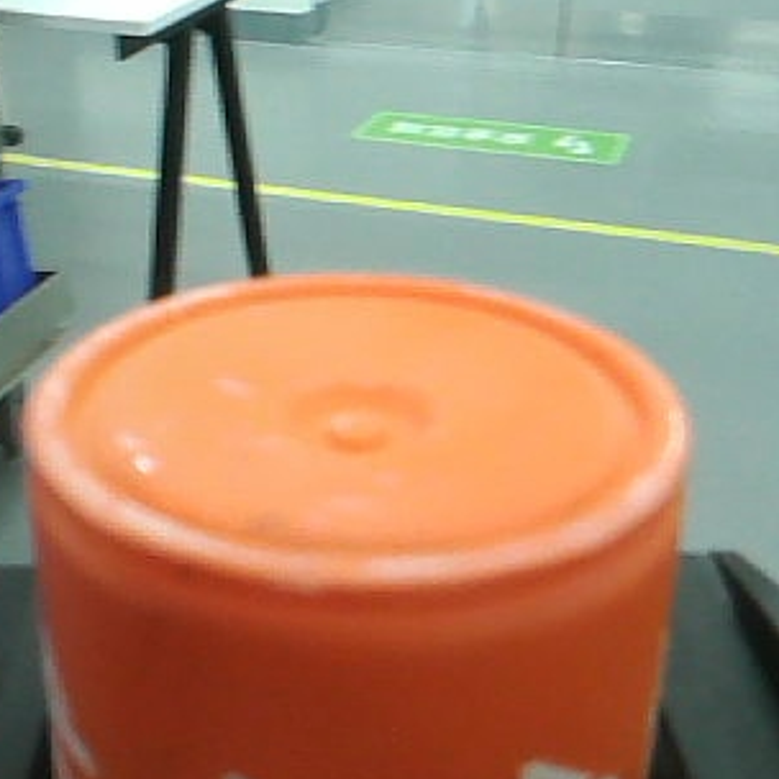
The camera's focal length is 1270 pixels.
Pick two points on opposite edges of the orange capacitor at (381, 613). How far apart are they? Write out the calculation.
Actual size ≈ 4.0 cm
Edges: (42, 613), (670, 613)
Apparent size = 670 − 42 = 628 px
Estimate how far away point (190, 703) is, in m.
0.072
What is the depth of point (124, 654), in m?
0.074
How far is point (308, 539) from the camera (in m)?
0.074
